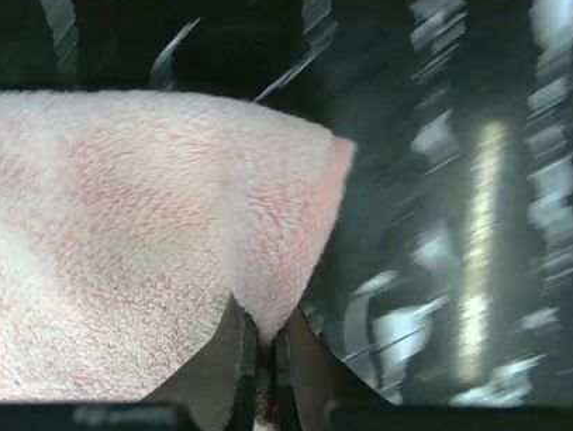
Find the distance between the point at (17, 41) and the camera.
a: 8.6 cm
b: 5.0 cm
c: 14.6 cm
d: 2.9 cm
c

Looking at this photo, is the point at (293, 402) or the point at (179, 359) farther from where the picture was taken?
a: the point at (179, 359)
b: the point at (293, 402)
a

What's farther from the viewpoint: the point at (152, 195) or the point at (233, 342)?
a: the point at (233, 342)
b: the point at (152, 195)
b

